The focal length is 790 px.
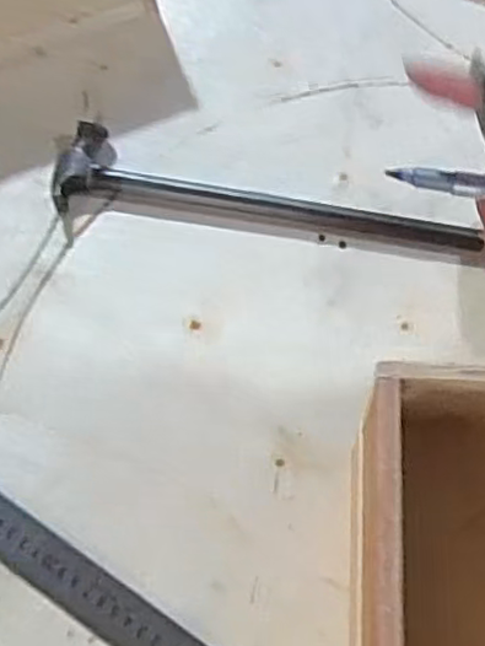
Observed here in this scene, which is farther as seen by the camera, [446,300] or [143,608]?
[446,300]

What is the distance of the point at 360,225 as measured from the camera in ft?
1.801

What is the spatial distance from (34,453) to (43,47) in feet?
1.019

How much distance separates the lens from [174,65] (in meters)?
0.619

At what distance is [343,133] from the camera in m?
0.586

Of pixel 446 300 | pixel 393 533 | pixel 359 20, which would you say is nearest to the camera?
pixel 393 533

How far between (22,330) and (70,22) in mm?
245

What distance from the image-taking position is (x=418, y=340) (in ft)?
1.694

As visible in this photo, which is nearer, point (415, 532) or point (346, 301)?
point (415, 532)

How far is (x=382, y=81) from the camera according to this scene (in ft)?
1.968

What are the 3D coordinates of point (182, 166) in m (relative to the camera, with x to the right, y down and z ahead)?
(-0.042, -0.113, 0.571)

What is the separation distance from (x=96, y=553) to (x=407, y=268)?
264 millimetres

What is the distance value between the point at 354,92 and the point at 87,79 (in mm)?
204

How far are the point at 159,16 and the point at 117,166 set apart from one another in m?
0.144

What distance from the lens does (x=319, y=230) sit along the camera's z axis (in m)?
0.550

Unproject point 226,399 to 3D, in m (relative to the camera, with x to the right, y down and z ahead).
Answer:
(-0.009, 0.048, 0.517)

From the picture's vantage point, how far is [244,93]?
609 mm

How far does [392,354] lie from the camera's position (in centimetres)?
51.7

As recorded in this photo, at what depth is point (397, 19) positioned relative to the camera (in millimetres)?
622

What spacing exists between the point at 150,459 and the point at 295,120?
0.270 metres

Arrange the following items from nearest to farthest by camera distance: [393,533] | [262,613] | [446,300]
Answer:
1. [393,533]
2. [262,613]
3. [446,300]

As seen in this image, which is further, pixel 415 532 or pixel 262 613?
pixel 262 613

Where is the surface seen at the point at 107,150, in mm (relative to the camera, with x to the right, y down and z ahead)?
(-96, -126, 586)
